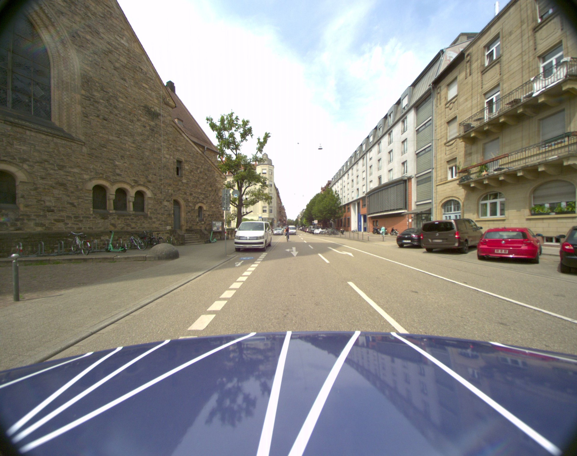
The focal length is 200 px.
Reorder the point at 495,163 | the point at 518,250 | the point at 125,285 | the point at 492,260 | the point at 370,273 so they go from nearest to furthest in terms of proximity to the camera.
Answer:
1. the point at 125,285
2. the point at 370,273
3. the point at 518,250
4. the point at 492,260
5. the point at 495,163

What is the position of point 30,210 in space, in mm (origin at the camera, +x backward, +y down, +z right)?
(-9176, -909, -11725)

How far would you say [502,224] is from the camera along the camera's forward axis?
13.6 meters

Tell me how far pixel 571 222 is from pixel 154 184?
24.1 metres

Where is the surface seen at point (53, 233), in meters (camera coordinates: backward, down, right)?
(-9.83, 0.13, -11.43)

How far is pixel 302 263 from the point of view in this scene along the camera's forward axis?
30.5ft

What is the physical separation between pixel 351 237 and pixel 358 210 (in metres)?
21.6

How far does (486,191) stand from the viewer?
14.7 meters

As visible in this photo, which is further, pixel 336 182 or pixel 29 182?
pixel 336 182

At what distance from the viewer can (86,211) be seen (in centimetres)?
1089

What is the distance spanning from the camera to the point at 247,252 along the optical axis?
13.4m

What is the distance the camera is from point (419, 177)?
2329 cm

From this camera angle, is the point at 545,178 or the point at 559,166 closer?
the point at 559,166

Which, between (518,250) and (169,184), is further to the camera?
(169,184)

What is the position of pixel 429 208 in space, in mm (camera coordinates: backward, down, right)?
(-21429, -2306, 14813)

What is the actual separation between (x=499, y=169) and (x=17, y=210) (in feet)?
88.5

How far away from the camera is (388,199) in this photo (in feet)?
93.5

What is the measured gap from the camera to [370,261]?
9.78m

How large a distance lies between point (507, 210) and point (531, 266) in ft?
25.1

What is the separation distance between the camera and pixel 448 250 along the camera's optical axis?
10.7 meters

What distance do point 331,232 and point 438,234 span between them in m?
24.9

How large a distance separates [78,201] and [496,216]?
84.3 feet

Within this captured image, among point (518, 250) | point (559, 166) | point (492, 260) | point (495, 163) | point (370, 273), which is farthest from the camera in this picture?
point (495, 163)
